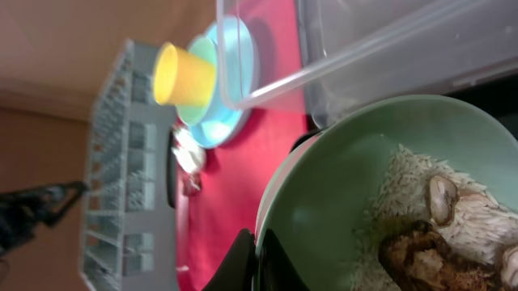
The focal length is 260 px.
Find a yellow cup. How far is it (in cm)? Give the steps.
Position in the image: (184, 81)
Endpoints: (182, 104), (186, 52)
Apparent size = sqrt((186 - 182)^2 + (104 - 52)^2) = 52 px
Actual size: about 6.5 cm
Depth = focal length * actual size / apparent size = 260 * 6.5 / 52 = 32.5 cm
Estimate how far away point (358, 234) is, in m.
0.13
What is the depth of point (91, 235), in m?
0.69
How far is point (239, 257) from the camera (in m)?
0.07
